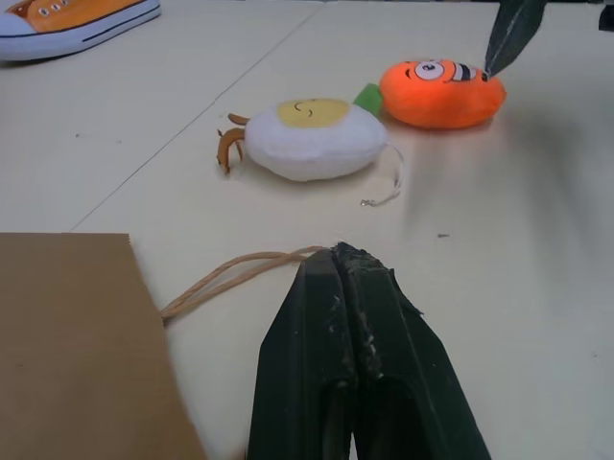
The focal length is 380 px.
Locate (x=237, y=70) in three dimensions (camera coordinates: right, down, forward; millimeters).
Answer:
(-75, -171, 398)

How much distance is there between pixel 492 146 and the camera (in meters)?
0.271

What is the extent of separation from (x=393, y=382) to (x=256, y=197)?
19.8cm

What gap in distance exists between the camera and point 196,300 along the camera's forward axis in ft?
0.607

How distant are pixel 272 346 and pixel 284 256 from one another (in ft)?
0.449

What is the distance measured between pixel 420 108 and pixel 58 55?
17.62 inches

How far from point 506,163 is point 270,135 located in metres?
0.160

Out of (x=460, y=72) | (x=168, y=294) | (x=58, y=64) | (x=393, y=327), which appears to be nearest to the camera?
(x=393, y=327)

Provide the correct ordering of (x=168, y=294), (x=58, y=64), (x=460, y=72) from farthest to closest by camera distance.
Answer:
(x=58, y=64)
(x=460, y=72)
(x=168, y=294)

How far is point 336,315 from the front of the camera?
6.6 cm

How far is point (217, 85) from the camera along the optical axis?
14.67 inches

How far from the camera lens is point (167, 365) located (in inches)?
5.97

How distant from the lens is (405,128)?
292 millimetres

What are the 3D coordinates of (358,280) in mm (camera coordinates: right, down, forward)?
(9, 9, 72)

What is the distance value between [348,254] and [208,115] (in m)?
0.281

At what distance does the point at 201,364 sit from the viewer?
6.44 inches

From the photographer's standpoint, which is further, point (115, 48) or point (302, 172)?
point (115, 48)

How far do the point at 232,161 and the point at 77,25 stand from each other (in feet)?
1.202

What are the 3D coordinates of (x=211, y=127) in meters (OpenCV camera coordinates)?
(-0.080, -0.086, 0.313)

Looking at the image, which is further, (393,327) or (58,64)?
(58,64)

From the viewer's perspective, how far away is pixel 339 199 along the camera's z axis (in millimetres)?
240

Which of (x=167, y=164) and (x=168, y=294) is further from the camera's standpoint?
(x=167, y=164)

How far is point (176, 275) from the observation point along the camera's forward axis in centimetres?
19.8
